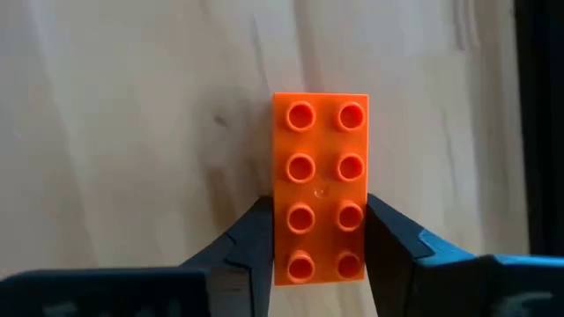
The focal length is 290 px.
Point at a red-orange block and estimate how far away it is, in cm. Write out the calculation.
Location: (320, 130)
Endpoints: (320, 93), (320, 282)
Apparent span = 282 − 93 = 189 px
Physical span ≈ 6.1 cm
Depth = focal length × physical span / apparent span = 290 × 6.1 / 189 = 9.4 cm
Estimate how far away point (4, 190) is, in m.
0.101
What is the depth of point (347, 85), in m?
0.120
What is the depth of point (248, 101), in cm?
11.3
